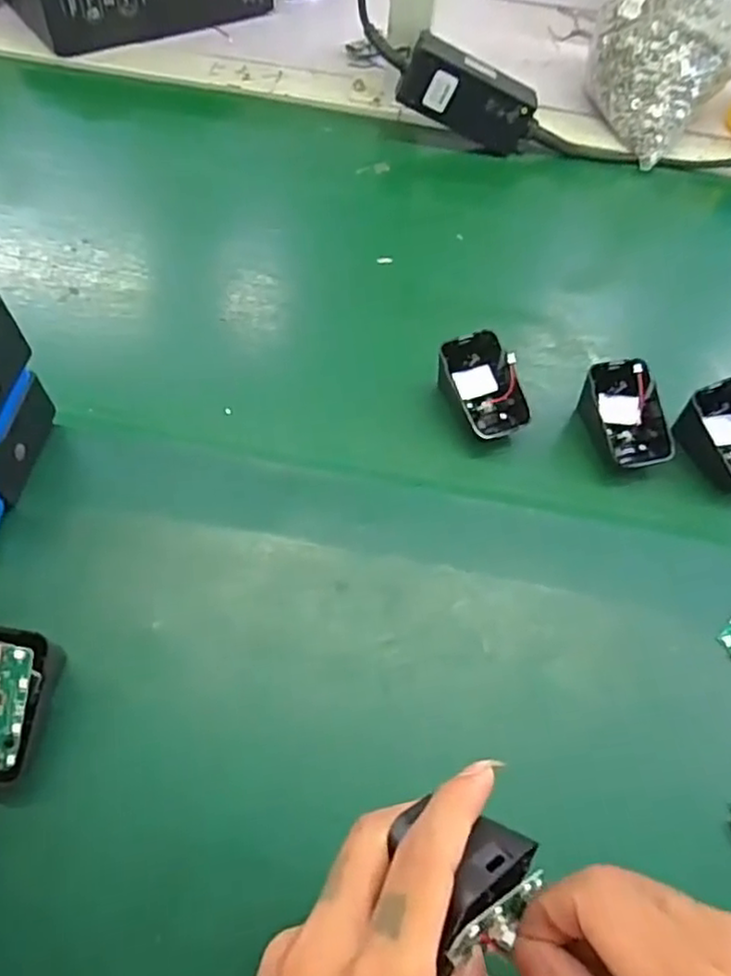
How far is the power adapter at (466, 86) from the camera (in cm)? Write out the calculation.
Opposite edges: (407, 64), (528, 128)
True size ≈ 11.8 cm
Size in the image = √((528 - 407)² + (128 - 64)²) = 137 px
Focal length ≈ 670 px
Depth = focal length · true size / size in the image = 670 · 11.8 / 137 = 57.7 cm
